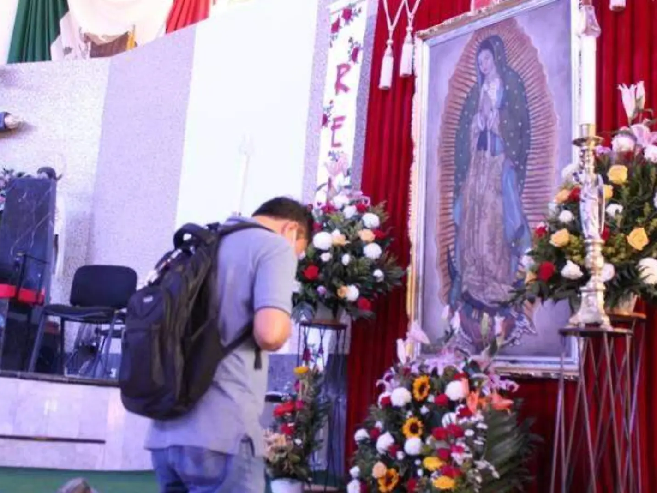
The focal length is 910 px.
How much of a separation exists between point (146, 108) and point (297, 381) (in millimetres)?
3752

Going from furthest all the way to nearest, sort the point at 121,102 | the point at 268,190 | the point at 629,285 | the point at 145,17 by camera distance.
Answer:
the point at 145,17, the point at 121,102, the point at 268,190, the point at 629,285

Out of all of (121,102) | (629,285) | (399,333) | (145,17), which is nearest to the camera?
(629,285)

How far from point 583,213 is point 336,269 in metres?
1.80

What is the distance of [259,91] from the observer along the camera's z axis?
22.7ft

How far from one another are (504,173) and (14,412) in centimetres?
295

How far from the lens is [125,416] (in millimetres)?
5380

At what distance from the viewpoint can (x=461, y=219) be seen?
16.5ft

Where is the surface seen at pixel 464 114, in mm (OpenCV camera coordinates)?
(770, -744, 5158)

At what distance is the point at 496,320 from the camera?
4.68 metres

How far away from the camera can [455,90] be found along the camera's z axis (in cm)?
525

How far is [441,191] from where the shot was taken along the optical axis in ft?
17.0

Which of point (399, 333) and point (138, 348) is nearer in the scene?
point (138, 348)

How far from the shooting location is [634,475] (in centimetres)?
377

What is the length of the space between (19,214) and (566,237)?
5.00 meters

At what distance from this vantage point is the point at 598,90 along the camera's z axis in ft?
14.4

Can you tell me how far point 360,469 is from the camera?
4.32 m

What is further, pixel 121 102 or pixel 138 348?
pixel 121 102

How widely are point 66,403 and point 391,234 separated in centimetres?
211

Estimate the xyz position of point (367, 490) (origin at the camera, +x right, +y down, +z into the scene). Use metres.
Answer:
(0.19, 1.17, 4.38)

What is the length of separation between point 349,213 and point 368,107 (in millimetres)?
971

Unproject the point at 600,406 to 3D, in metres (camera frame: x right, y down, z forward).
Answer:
(1.11, 0.65, 3.72)

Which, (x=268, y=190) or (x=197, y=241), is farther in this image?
(x=268, y=190)
